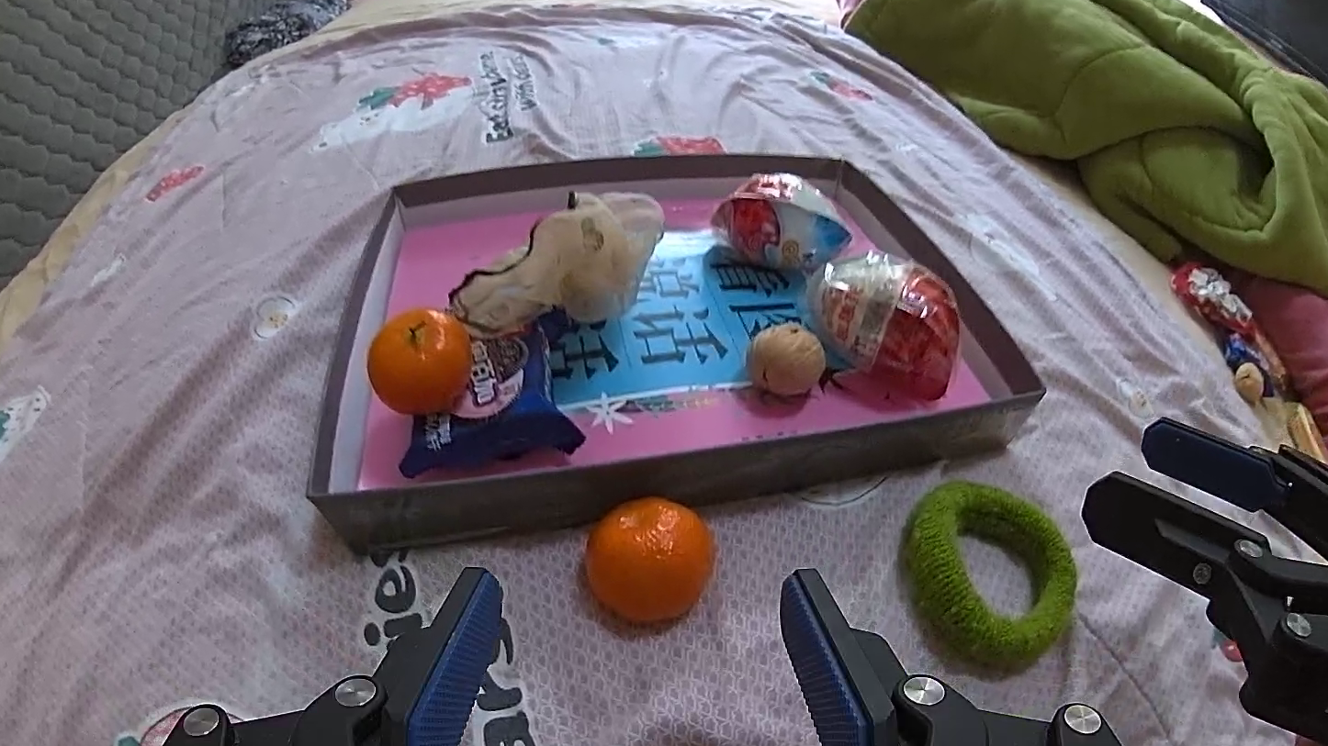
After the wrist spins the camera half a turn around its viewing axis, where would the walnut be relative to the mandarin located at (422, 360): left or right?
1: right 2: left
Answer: 2
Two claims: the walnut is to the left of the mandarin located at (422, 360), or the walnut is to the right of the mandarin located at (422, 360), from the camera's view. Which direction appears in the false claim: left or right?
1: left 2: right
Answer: 1
